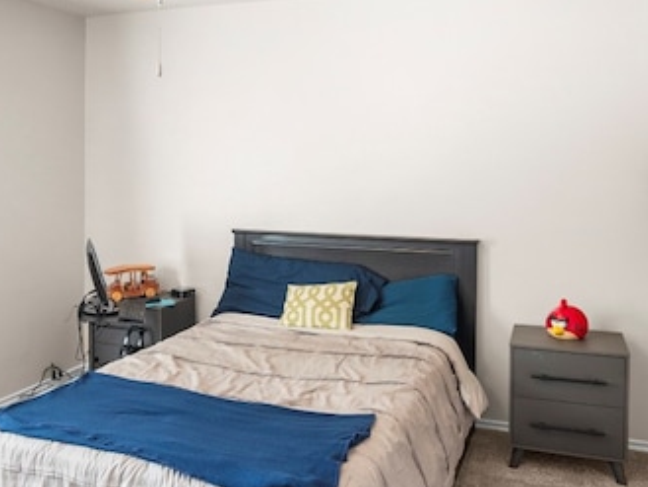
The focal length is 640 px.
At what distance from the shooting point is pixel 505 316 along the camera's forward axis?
11.4ft

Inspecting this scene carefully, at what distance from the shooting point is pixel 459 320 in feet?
11.5

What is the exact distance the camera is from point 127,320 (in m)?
3.72

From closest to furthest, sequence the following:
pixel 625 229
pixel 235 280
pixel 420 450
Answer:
pixel 420 450 < pixel 625 229 < pixel 235 280

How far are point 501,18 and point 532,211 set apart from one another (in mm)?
1040

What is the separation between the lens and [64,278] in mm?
4254

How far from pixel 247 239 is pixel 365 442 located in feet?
6.71

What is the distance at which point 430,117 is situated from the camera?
3508 mm

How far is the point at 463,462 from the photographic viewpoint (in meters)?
3.17

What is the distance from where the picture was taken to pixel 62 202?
13.7ft

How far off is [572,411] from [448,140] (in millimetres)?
1487

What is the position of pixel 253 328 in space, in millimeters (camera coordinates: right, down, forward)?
(-377, 443, 3425)

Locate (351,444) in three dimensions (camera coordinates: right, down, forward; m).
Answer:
(0.08, 0.62, 2.03)

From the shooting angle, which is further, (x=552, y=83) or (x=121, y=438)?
(x=552, y=83)

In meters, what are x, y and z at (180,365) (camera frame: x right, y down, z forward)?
(-0.62, 0.52, 2.78)

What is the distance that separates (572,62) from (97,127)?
3.02 meters

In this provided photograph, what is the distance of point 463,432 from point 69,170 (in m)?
2.95

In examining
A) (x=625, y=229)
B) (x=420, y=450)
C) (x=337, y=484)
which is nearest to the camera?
(x=337, y=484)

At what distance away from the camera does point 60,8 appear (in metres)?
3.99

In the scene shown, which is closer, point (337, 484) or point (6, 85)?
point (337, 484)

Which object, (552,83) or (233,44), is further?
(233,44)

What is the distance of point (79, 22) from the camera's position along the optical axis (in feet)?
13.8

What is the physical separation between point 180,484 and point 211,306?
7.51 feet
